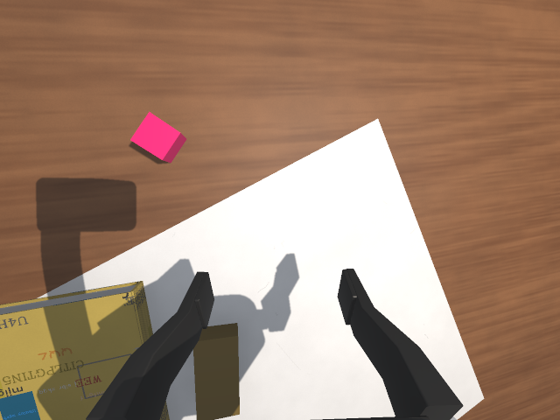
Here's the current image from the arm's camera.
Along the camera's viewing axis, the cube seen at <158, 138> is 14.0 cm out.
Depth-wise, the surface at <362, 385> exceeds the block seen at <217, 373> by 5.1 cm.
The 3D distance between the block seen at <217, 373> and the cube seen at <158, 138> comes to 17.5 cm.
